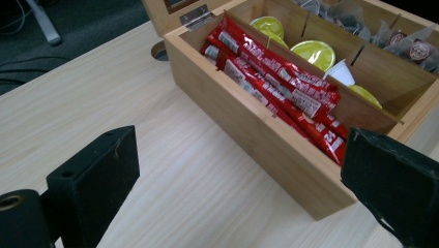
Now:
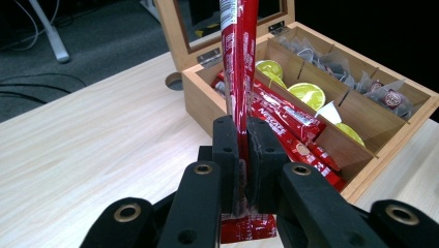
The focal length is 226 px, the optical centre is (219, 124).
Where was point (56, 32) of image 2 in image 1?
[44, 12]
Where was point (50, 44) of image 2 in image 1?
[39, 26]
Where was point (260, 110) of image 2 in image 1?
[257, 74]
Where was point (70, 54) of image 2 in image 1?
[61, 34]
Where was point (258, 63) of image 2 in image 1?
[254, 21]
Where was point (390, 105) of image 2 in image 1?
[416, 59]
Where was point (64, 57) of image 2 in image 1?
[55, 38]
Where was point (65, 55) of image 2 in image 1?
[56, 36]
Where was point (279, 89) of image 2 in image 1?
[279, 49]
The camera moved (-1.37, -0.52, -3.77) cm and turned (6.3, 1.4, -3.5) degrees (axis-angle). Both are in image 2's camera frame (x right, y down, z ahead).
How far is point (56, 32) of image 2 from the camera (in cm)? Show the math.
Same point in image 1: (44, 12)
Lens distortion: small
With the camera's turn undone = (44, 12) rotated by (-6.3, -1.4, 3.5) degrees = (50, 30)
Parallax in x = 50 - 56 = -6 px, too small to triangulate
Estimated depth: about 159.5 cm
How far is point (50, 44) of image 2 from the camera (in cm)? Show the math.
Same point in image 1: (39, 26)
Lens distortion: small
With the camera's turn undone = (39, 26) rotated by (-6.3, -1.4, 3.5) degrees = (43, 42)
Parallax in x = 43 - 50 = -7 px, too small to triangulate
Estimated depth: about 155.4 cm
